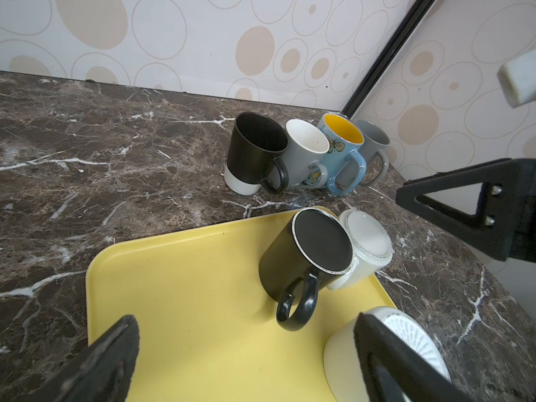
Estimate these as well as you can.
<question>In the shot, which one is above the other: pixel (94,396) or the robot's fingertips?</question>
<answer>the robot's fingertips</answer>
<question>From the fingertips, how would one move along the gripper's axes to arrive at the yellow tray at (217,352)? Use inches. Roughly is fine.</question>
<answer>1 left; 6 down; 3 forward</answer>
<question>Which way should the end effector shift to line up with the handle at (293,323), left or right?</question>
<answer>right</answer>
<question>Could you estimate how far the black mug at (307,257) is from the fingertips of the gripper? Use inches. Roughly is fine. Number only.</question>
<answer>6</answer>
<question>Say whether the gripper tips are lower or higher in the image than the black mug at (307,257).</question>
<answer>lower</answer>
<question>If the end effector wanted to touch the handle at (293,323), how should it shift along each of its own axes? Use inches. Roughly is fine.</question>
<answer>2 right; 4 down; 3 forward</answer>
